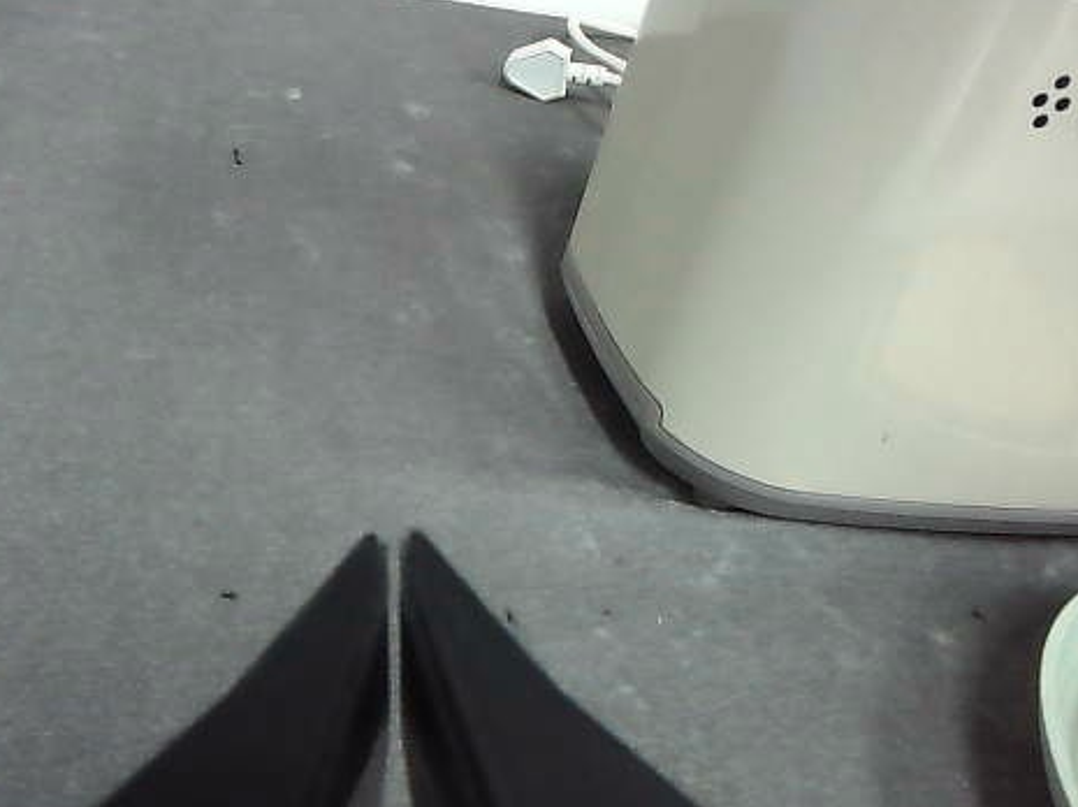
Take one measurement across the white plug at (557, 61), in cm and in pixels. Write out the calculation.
Real size ≈ 3.1 cm
Edges: (552, 40), (566, 94)
Size in pixels = sqrt((566 - 552)^2 + (94 - 40)^2) = 56 px
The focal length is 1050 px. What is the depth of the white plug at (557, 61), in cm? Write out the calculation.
Depth = focal length * real size / size in pixels = 1050 * 3.1 / 56 = 58.1 cm
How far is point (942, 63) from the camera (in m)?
0.241
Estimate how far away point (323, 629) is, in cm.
9.6
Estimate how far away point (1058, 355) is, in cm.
28.6
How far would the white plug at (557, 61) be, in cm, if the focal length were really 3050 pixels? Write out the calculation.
Depth = focal length * real size / size in pixels = 3050 * 3.1 / 56 = 168.8 cm
